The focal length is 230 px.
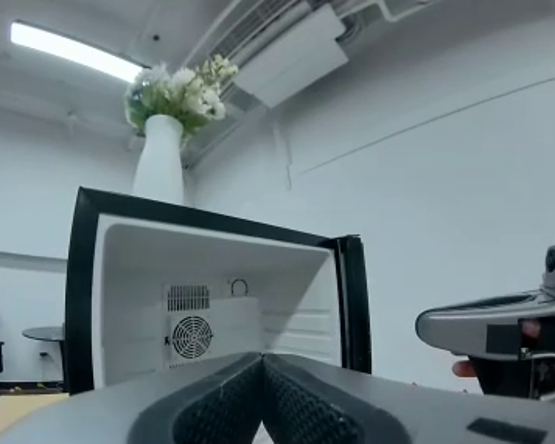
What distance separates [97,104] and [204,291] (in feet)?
9.815

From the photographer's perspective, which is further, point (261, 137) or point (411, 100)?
point (261, 137)

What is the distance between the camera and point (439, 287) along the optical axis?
125.7cm

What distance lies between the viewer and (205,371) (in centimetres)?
8.2

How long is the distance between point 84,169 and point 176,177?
2.877 m

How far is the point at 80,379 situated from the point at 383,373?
67.43 inches

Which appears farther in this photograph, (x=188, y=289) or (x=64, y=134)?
(x=64, y=134)

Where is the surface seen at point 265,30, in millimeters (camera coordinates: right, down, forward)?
(-68, -1423, 1485)

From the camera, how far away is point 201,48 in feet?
6.293

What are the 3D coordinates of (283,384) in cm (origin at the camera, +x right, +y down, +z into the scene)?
(0.3, 6.6, 8.4)

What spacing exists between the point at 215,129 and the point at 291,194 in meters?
1.527

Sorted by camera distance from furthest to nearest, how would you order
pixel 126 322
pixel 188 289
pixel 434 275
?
pixel 434 275 > pixel 188 289 > pixel 126 322

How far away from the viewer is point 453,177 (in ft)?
4.348

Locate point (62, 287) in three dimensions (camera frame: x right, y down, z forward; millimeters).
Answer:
(-2338, 694, 1918)

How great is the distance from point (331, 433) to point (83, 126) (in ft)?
11.309

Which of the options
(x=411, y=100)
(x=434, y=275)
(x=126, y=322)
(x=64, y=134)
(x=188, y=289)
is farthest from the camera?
(x=64, y=134)

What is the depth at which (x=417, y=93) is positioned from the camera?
5.057ft

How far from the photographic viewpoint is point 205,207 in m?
3.046

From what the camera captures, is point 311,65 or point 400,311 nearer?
point 400,311

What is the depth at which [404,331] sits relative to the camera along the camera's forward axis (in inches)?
51.83

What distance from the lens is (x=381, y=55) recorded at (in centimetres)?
177.2

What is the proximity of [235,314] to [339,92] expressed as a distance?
85.43 inches

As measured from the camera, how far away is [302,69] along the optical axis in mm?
1807
